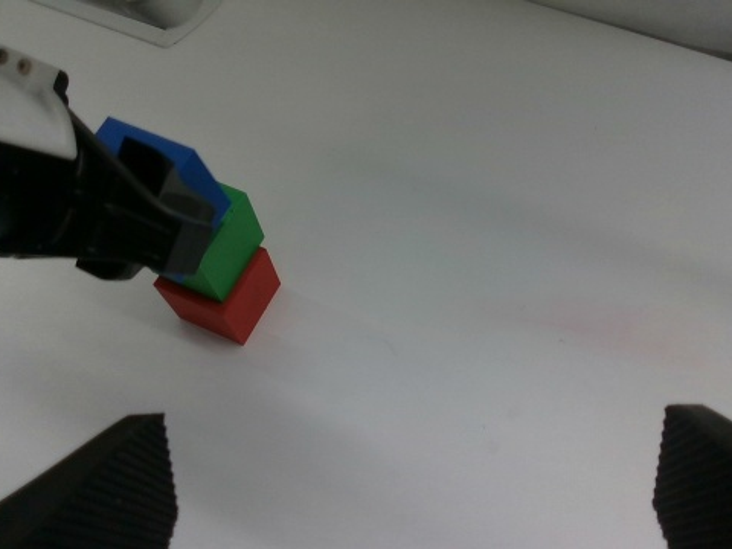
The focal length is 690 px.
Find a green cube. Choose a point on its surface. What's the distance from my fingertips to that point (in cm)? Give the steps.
Where the fingertips would meet: pixel (426, 464), depth ~ 11.9 cm
Green cube: pixel (227, 243), depth ~ 40.0 cm
Ahead = object depth - fingertip depth = 40.0 - 11.9 = 28.1 cm
Right of the fingertips ~ -9.8 cm
Down from the fingertips ~ -5.2 cm
Straight-line distance = sqrt(ahead**2 + right**2 + down**2) = sqrt(28.1**2 + (-9.8)**2 + (-5.2)**2) = 30.2 cm
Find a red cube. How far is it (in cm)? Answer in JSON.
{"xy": [223, 298], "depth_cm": 42.0}
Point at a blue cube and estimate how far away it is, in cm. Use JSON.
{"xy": [191, 165], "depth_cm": 33.9}
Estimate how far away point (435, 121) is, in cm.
53.3
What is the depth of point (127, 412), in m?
0.43
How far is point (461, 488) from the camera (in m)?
0.40
